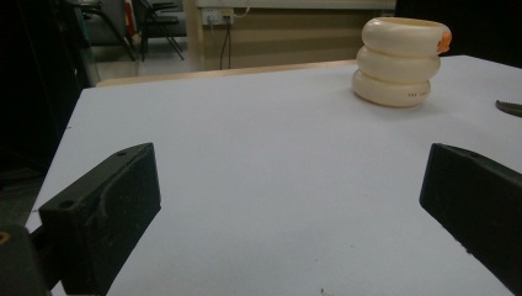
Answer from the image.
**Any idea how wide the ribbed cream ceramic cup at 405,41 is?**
Looks like 0.096 meters.

